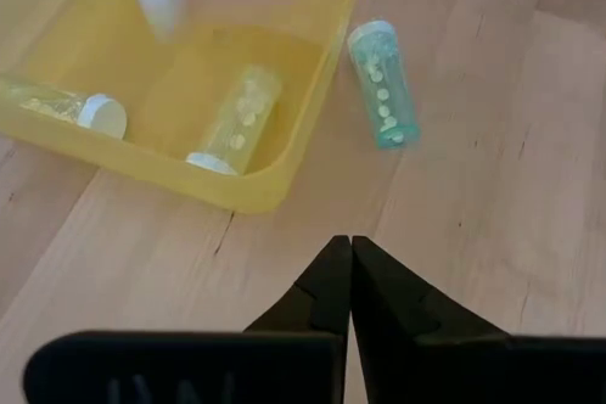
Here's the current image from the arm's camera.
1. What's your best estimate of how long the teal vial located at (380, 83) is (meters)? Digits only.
0.07
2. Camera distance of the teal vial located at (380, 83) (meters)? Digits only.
0.21
